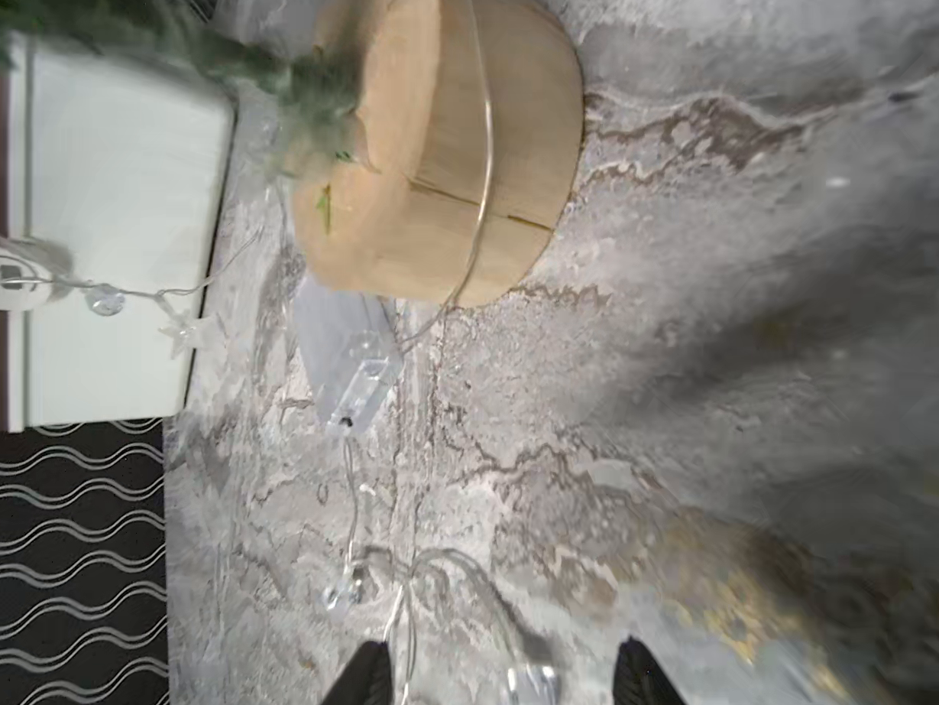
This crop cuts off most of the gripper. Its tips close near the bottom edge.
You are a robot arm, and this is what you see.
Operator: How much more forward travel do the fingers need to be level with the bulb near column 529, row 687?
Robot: About 1.6 in.
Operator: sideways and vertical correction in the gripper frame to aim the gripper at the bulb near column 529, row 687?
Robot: Right: 0.2 in, then down: 2.4 in.
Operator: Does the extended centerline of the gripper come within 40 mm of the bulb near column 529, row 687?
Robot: no
